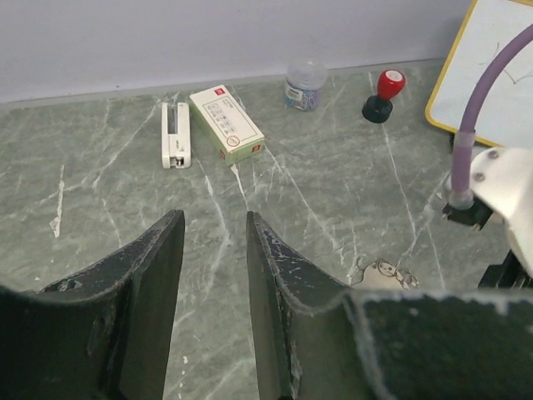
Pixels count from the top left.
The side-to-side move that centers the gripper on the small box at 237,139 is 0.2 inches to the right.
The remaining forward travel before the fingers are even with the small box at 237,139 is 10.4 inches.
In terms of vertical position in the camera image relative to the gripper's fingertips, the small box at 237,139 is further up.
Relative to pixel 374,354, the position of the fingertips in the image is higher.
